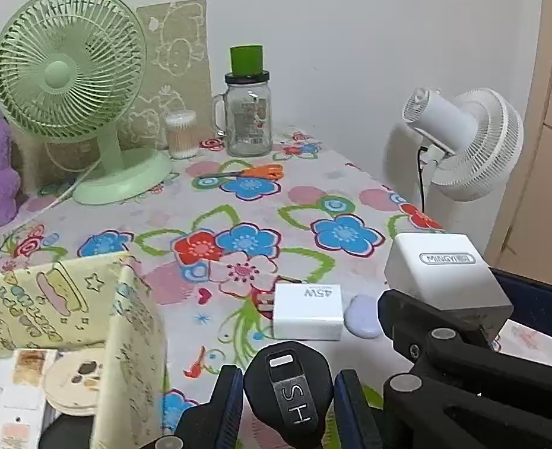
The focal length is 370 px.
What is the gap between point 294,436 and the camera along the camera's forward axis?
104 mm

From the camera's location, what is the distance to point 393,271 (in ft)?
0.479

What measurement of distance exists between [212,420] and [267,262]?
11.45 inches

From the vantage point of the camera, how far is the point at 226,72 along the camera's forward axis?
66.0 centimetres

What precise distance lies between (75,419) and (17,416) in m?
0.056

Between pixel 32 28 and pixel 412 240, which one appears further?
pixel 32 28

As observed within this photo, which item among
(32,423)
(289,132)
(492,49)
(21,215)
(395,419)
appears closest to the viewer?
(395,419)

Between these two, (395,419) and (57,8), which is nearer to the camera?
(395,419)

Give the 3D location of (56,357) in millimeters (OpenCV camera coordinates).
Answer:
(-181, 101, 245)

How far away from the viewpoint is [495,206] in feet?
4.078

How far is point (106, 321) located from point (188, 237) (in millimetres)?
181

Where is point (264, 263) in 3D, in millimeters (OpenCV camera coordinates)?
(-12, 40, 372)

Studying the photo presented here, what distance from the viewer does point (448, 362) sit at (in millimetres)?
75

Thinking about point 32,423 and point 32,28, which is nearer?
point 32,423

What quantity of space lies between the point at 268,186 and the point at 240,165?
0.301ft

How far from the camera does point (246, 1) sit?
0.599 metres

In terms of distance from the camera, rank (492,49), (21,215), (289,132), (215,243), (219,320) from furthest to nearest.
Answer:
(492,49)
(289,132)
(21,215)
(215,243)
(219,320)

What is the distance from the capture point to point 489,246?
1.307 metres

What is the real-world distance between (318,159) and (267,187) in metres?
0.128

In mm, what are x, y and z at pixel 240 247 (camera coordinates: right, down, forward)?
(-38, 25, 396)

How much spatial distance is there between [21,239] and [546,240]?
1.460m

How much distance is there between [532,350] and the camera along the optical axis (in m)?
0.259

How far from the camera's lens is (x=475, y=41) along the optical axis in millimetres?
829
